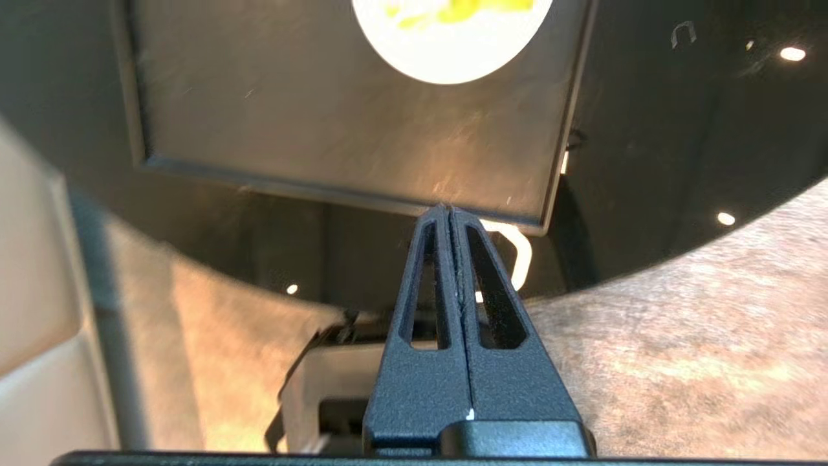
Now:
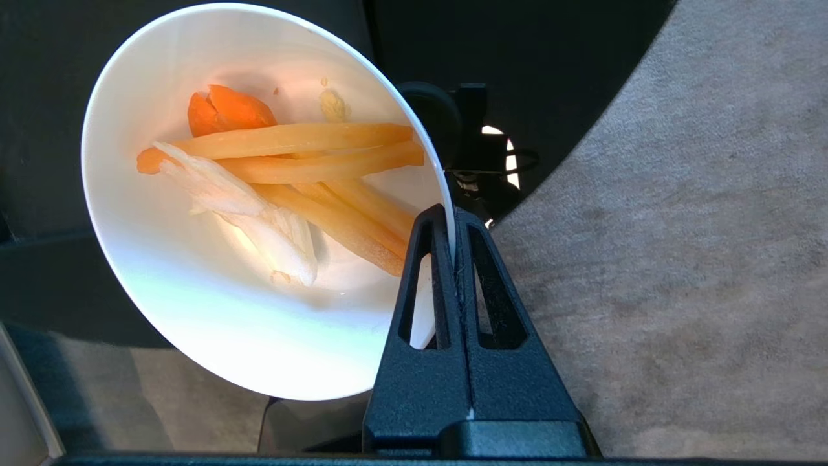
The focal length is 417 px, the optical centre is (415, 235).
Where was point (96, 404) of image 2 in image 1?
[126, 293]
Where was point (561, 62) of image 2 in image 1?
[756, 154]
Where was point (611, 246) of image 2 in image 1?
[661, 289]
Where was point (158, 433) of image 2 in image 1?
[176, 335]
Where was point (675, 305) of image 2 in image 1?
[700, 358]
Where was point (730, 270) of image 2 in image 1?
[766, 342]
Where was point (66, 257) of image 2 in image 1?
[201, 188]
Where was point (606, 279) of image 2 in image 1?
[644, 317]
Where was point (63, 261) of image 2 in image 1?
[197, 191]
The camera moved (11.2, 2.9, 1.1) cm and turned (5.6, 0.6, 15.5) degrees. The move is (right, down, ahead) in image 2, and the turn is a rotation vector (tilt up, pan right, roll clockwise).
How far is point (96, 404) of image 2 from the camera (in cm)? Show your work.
Same point in image 1: (126, 293)
Lens distortion: small
With the camera's turn undone = (126, 293) rotated by (-5.6, -0.6, -15.5) degrees = (144, 415)
Shift in x = 144 - 96 = 48 px
Pixels from centre = 144 - 415 = -271 px
Depth = (focal length · move right - pixels from centre · move ahead) / shift = (417 · 11.2 - (-271) · 1.1) / 48 = (4670.4 - (-298.1)) / 48 = 4968.5 / 48 = 103.5 cm
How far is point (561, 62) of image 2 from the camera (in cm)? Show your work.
Same point in image 1: (756, 154)
Lens distortion: small
With the camera's turn undone = (756, 154) rotated by (-5.6, -0.6, -15.5) degrees = (713, 111)
Shift in x = 713 - 561 = 152 px
Pixels from centre = 713 - 415 = 298 px
Depth = (focal length · move right - pixels from centre · move ahead) / shift = (417 · 11.2 - 298 · 1.1) / 152 = (4670.4 - 327.8) / 152 = 4342.6 / 152 = 28.6 cm
